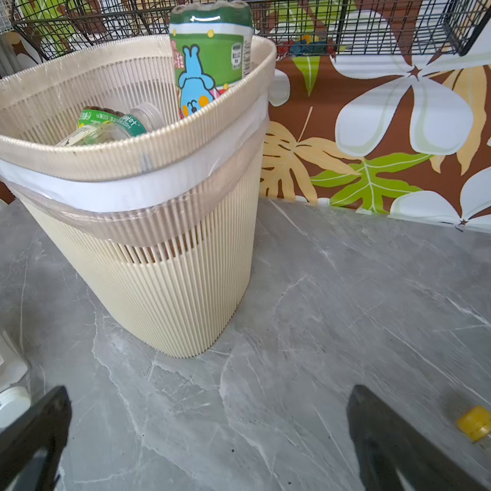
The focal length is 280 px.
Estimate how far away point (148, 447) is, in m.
0.312
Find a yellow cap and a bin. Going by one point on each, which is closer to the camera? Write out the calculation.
Yellow cap: at (478, 422), depth ~ 25.9 cm
Bin: at (142, 207), depth ~ 18.0 cm
Depths: 18.0 < 25.9
Closer: bin
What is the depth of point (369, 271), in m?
0.435
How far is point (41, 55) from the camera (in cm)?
61.9
